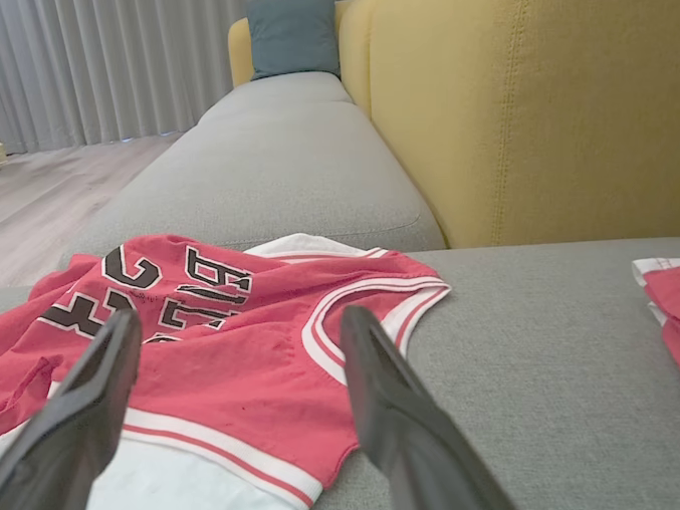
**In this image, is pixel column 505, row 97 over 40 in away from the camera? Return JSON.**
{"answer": false}

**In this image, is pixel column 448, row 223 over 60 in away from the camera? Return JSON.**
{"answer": false}

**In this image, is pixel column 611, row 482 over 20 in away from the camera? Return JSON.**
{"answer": false}

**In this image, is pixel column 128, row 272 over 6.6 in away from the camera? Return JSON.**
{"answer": true}

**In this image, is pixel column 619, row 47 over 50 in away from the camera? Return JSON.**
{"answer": false}

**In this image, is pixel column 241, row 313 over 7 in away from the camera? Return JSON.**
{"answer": true}

